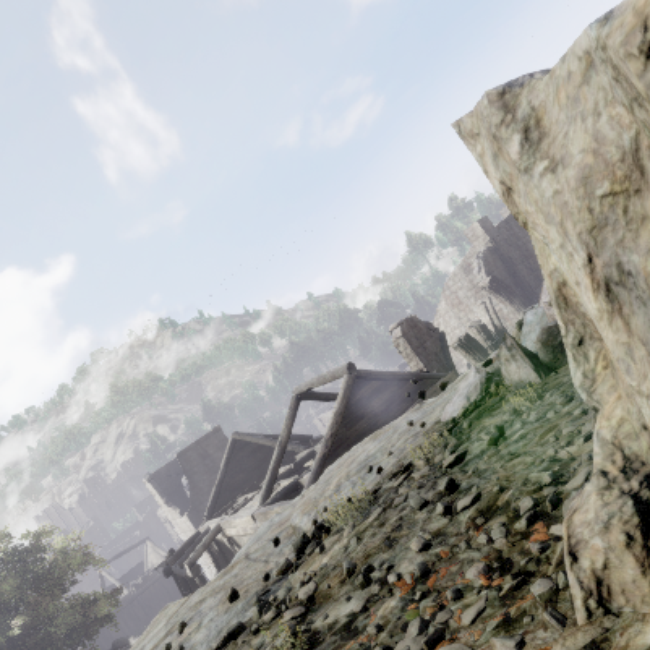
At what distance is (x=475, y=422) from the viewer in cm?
417

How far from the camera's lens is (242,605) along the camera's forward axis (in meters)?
4.07

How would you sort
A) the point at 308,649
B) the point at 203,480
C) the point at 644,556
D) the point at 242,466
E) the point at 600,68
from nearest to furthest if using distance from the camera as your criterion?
the point at 600,68
the point at 644,556
the point at 308,649
the point at 242,466
the point at 203,480

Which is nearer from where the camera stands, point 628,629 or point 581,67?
point 581,67

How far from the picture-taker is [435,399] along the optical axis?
20.9ft

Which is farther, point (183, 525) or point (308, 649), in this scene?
point (183, 525)

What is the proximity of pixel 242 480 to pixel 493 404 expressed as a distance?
90.2ft

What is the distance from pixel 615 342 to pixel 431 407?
4632 mm

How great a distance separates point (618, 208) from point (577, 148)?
0.56 feet

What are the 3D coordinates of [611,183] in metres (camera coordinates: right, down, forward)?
(0.58, -0.28, 1.14)

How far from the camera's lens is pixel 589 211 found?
1.22 metres

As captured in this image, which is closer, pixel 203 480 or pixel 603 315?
pixel 603 315

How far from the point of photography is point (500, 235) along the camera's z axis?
36.5 metres

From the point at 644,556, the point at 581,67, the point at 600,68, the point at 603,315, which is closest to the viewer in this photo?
the point at 600,68

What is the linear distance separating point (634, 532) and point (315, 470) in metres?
16.1

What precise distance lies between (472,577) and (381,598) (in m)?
0.56

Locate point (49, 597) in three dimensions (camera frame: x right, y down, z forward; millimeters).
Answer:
(-13474, 13356, 23246)

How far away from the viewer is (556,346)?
4.11 m

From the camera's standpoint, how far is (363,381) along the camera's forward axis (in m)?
19.2

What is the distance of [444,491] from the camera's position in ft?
9.65

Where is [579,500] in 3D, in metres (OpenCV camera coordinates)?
(0.81, 0.57, 1.66)

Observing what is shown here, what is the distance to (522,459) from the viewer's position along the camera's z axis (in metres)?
2.85

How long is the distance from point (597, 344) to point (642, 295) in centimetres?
69
